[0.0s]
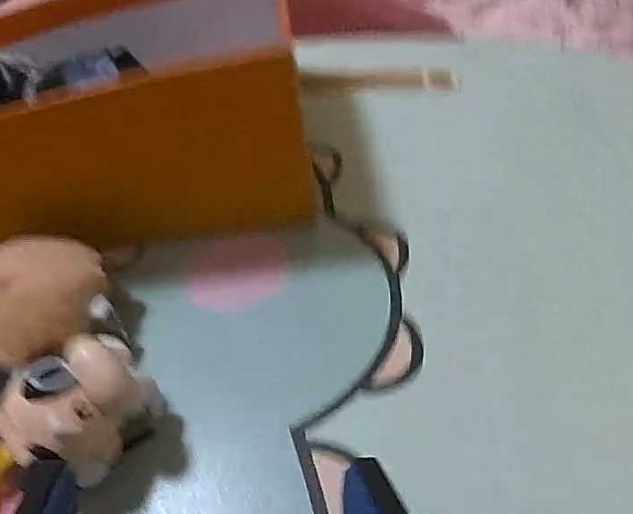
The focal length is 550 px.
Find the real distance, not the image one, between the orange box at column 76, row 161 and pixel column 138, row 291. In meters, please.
0.053 meters

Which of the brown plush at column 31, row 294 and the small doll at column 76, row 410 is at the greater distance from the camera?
the brown plush

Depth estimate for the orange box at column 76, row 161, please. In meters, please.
0.177 meters

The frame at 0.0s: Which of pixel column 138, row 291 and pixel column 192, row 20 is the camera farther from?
pixel column 192, row 20

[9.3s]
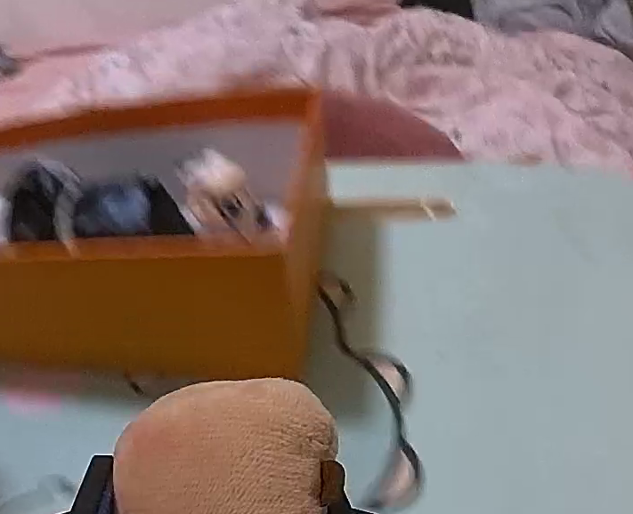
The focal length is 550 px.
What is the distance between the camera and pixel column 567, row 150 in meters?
0.599 meters

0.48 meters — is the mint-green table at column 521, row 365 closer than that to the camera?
yes

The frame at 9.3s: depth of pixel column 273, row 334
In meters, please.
0.197 meters

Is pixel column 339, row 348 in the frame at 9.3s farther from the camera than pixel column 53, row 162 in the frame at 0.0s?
yes

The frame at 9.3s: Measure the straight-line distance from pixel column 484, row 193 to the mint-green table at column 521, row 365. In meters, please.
0.119 meters

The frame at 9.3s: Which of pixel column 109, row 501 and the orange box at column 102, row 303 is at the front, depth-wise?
pixel column 109, row 501

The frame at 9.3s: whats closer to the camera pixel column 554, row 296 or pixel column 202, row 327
pixel column 202, row 327

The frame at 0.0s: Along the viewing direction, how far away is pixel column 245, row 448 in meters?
0.148 meters

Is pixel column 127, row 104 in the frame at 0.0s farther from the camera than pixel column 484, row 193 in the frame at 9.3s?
no

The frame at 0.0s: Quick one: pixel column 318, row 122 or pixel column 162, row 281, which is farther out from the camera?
pixel column 318, row 122

